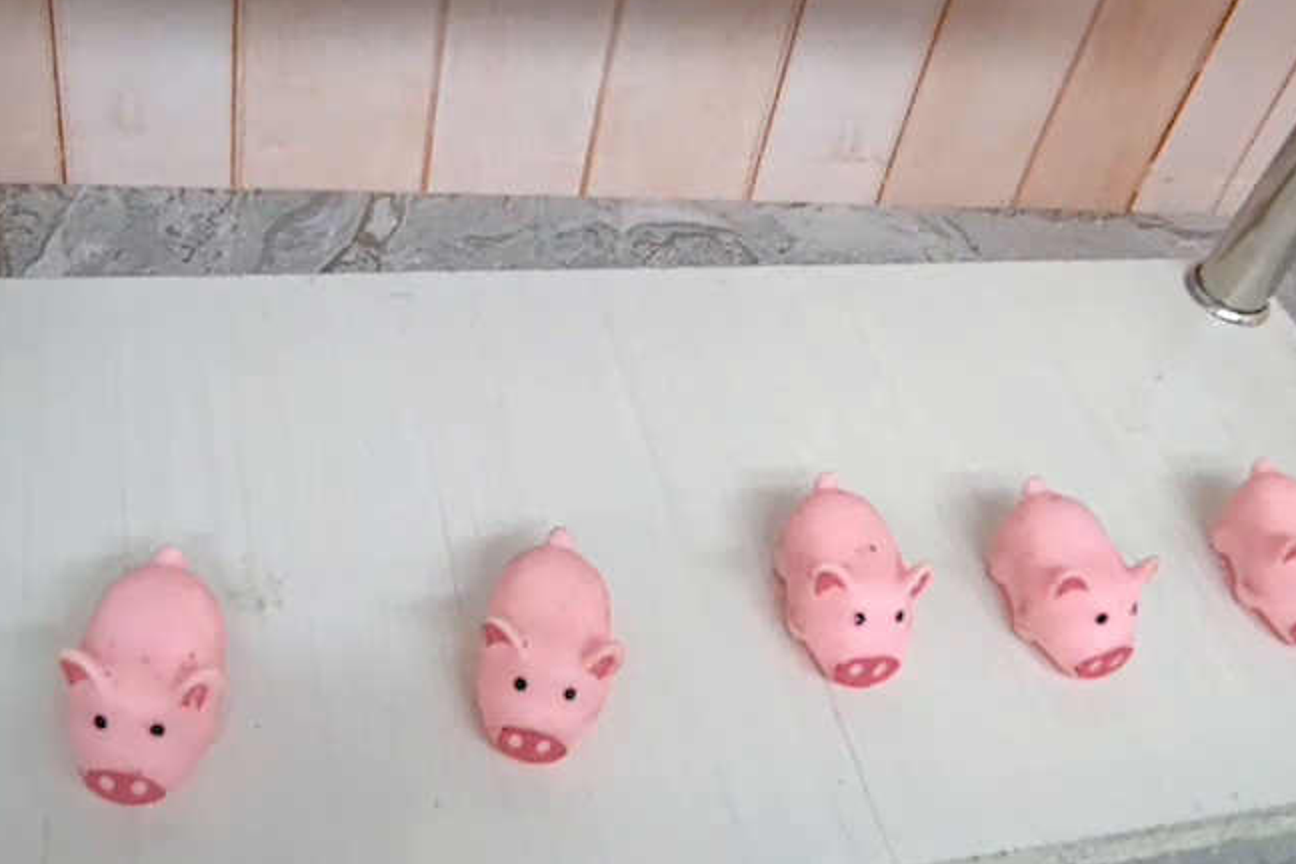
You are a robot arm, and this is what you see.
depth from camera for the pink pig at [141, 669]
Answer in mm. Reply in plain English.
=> The z-distance from the camera to the pink pig at [141, 669] is 275mm.
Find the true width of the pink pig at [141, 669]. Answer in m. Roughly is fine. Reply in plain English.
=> In reality, the pink pig at [141, 669] is 0.03m wide.
